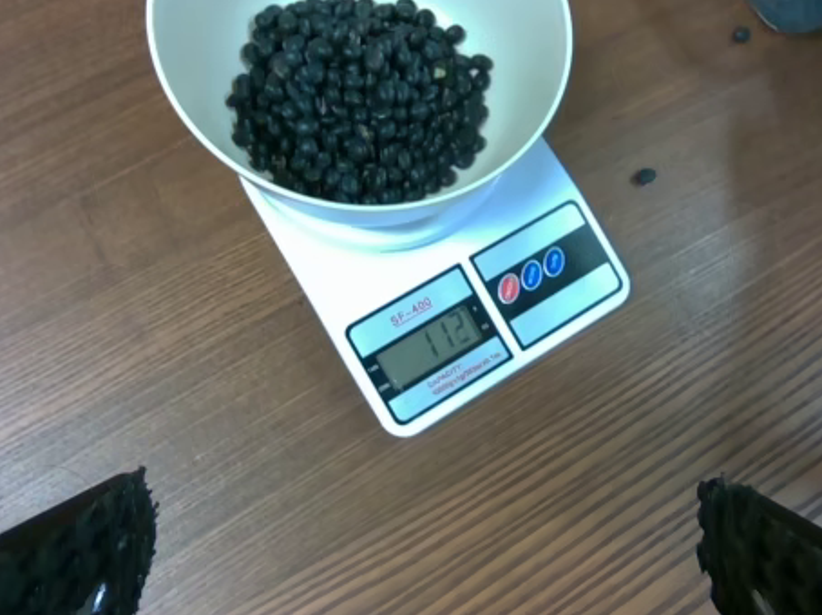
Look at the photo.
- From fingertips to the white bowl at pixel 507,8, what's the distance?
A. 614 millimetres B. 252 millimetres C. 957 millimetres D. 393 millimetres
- B.
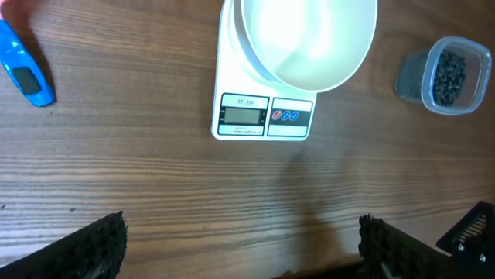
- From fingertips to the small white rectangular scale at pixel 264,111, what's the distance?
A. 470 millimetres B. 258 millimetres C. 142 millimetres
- B.
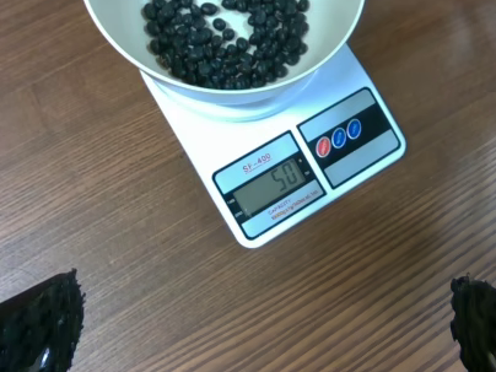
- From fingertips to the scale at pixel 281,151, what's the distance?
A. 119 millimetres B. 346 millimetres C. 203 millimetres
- C.
